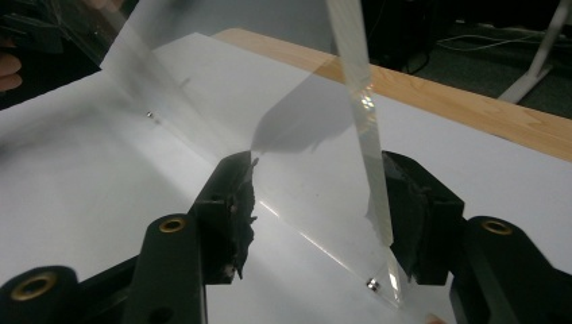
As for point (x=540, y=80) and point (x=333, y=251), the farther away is point (x=540, y=80).
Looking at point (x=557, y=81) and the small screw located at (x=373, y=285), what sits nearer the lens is the small screw located at (x=373, y=285).
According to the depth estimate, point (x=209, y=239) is 0.07 m from the camera.
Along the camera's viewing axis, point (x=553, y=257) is 0.18 m out.
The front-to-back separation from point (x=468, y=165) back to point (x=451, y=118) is 0.08 m.
